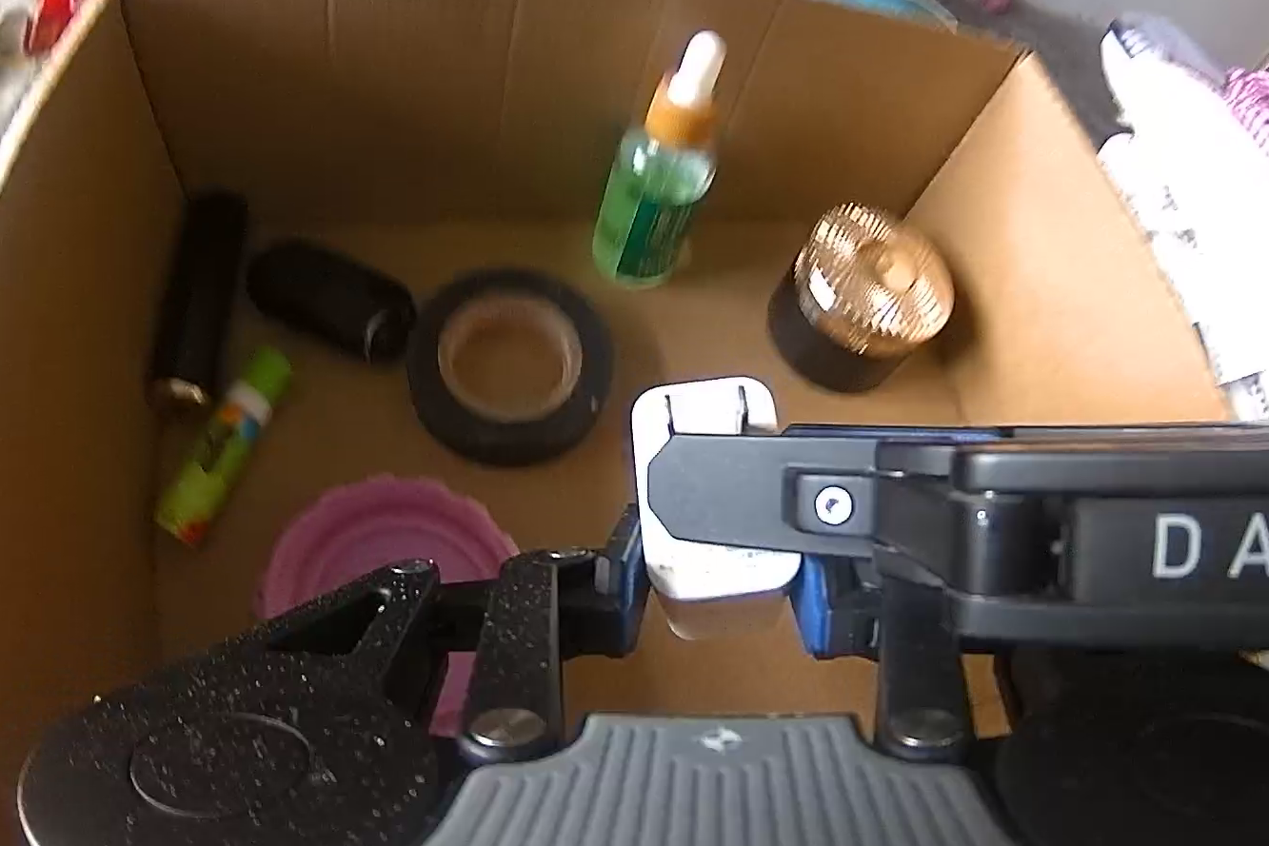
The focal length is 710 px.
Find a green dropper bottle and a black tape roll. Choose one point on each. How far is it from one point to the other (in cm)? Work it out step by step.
Green dropper bottle: pixel (656, 191), depth ≈ 22.9 cm
Black tape roll: pixel (507, 366), depth ≈ 22.7 cm
Gap in the image plane ≈ 7.5 cm
Depth gap = 22.9 - 22.7 = 0.2 cm
Straight-line distance = sqrt(gap in the image plane^2 + depth gap^2) = sqrt(7.5^2 + 0.2^2) = 7.5 cm
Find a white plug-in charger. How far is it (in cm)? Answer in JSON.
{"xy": [722, 571], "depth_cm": 11.2}
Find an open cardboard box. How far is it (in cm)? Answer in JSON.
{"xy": [1046, 237], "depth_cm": 24.3}
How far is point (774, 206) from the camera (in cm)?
29.9
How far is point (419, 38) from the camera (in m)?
0.188
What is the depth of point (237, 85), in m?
0.177
